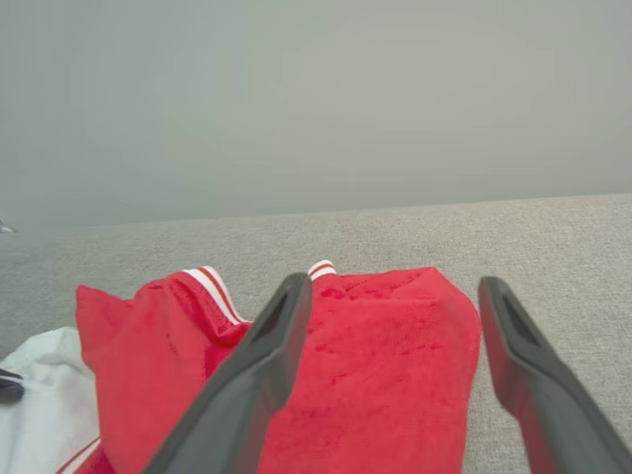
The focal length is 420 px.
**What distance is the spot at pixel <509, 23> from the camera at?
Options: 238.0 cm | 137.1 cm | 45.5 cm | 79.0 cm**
45.5 cm

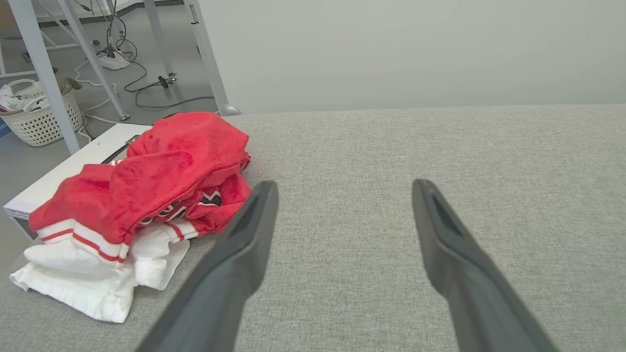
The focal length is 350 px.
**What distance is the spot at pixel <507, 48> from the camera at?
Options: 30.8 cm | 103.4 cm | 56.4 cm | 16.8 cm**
56.4 cm

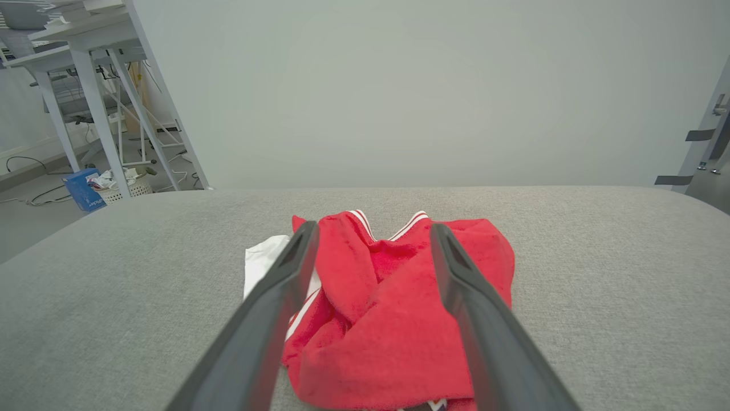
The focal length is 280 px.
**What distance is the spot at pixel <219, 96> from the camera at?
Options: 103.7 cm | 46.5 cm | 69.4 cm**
69.4 cm

